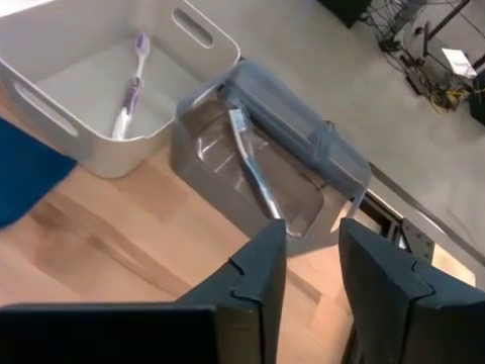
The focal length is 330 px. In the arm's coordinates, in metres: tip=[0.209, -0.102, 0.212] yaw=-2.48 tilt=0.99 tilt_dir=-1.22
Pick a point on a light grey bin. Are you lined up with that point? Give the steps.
Light grey bin: at (108, 75)
Spot straight below the gripper: (187, 327)
Error right in the picture ~ -0.129 m
Error up in the picture ~ 0.246 m
Picture right, in the arm's axes = (cos(yaw), sin(yaw)) = (cos(-2.48), sin(-2.48)) = (-0.789, -0.614)
Picture up, in the arm's axes = (-sin(yaw), cos(yaw)) = (0.614, -0.789)
Move = error right * picture right + error up * picture up = -0.129 * (-0.789, -0.614) + 0.246 * (0.614, -0.789) = (0.253, -0.115) m
New position = tip + move = (0.209, -0.102) + (0.253, -0.115) = (0.462, -0.217) m
Length of the move = sqrt(0.253**2 + (-0.115)**2) = 0.278 m
Lined up (within 0.02 m)? 0.278 >= 0.02, so no
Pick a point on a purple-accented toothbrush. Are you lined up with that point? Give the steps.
Purple-accented toothbrush: at (128, 96)
Spot straight below the gripper: (187, 327)
Error right in the picture ~ -0.102 m
Error up in the picture ~ 0.220 m
Picture right, in the arm's axes = (cos(yaw), sin(yaw)) = (cos(-2.48), sin(-2.48)) = (-0.789, -0.614)
Picture up, in the arm's axes = (-sin(yaw), cos(yaw)) = (0.614, -0.789)
Move = error right * picture right + error up * picture up = -0.102 * (-0.789, -0.614) + 0.220 * (0.614, -0.789) = (0.216, -0.111) m
New position = tip + move = (0.209, -0.102) + (0.216, -0.111) = (0.425, -0.213) m
Length of the move = sqrt(0.216**2 + (-0.111)**2) = 0.243 m
Lined up (within 0.02 m)? 0.243 >= 0.02, so no
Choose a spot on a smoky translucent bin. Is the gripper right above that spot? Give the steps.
Smoky translucent bin: at (292, 180)
Spot straight below the gripper: (187, 327)
Error right in the picture ~ 0.102 m
Error up in the picture ~ 0.179 m
Picture right, in the arm's axes = (cos(yaw), sin(yaw)) = (cos(-2.48), sin(-2.48)) = (-0.789, -0.614)
Picture up, in the arm's axes = (-sin(yaw), cos(yaw)) = (0.614, -0.789)
Move = error right * picture right + error up * picture up = 0.102 * (-0.789, -0.614) + 0.179 * (0.614, -0.789) = (0.029, -0.204) m
New position = tip + move = (0.209, -0.102) + (0.029, -0.204) = (0.238, -0.306) m
Length of the move = sqrt(0.029**2 + (-0.204)**2) = 0.206 m
Lined up (within 0.02 m)? 0.206 >= 0.02, so no
